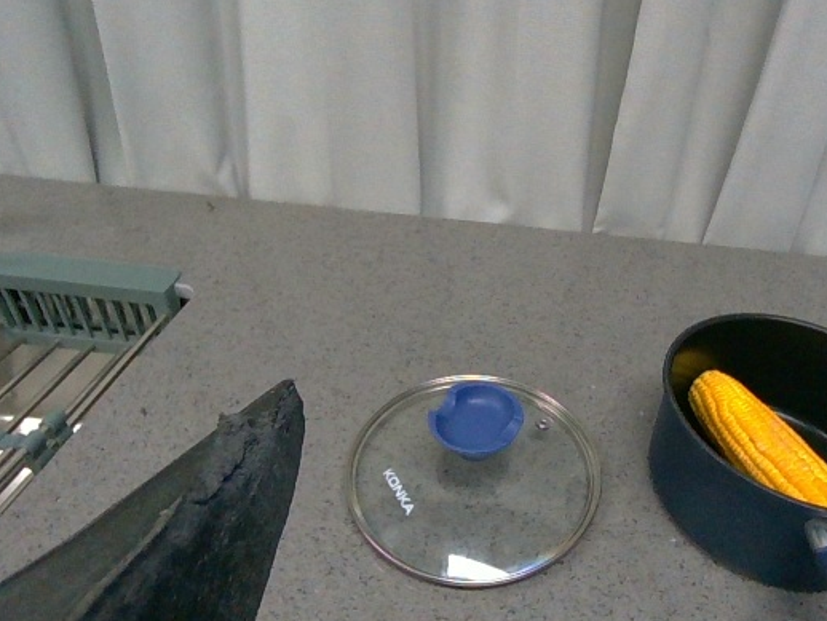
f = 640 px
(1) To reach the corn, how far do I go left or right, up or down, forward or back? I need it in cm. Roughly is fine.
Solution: 14 right / 21 down / 21 forward
